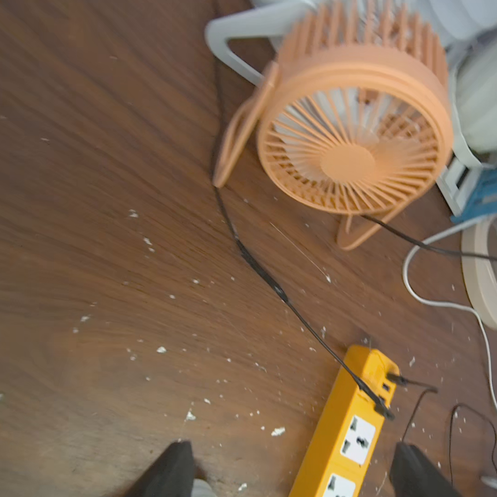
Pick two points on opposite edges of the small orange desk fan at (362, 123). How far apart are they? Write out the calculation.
Physical size ≈ 12.9 cm
Endpoints: (270, 64), (440, 173)
Size in the image = √((440 - 270)² + (173 - 64)²) = 202 px
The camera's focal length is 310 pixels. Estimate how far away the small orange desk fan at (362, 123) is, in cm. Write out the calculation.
Distance from the camera = focal length · physical size / size in the image = 310 · 12.9 / 202 = 19.8 cm
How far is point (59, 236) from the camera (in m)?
0.199
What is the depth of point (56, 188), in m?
0.199
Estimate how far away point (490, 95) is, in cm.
33.4
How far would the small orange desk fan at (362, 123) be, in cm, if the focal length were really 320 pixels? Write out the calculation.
Distance from the camera = focal length · physical size / size in the image = 320 · 12.9 / 202 = 20.4 cm
